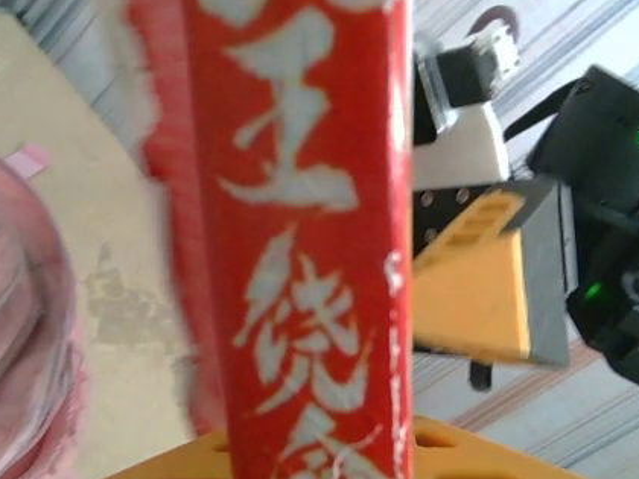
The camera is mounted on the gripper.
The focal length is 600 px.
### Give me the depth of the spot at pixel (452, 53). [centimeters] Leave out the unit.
22.5

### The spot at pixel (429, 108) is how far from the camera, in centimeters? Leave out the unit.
22.3

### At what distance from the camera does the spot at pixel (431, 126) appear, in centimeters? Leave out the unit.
22.6

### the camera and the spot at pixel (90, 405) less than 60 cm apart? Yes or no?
yes

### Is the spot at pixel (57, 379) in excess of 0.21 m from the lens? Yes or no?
yes

